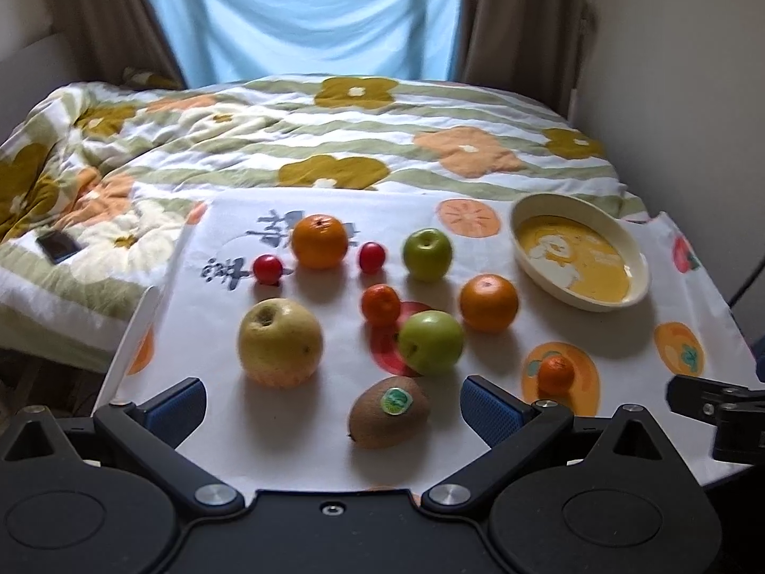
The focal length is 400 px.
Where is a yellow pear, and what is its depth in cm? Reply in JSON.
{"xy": [280, 341], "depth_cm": 29.4}
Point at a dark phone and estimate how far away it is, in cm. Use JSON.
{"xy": [57, 246], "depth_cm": 74.8}
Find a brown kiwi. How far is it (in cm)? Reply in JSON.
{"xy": [388, 412], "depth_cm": 27.3}
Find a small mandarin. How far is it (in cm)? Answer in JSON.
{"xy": [381, 304], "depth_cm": 35.2}
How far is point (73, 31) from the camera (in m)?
1.16
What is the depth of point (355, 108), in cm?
112.9
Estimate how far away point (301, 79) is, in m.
1.27
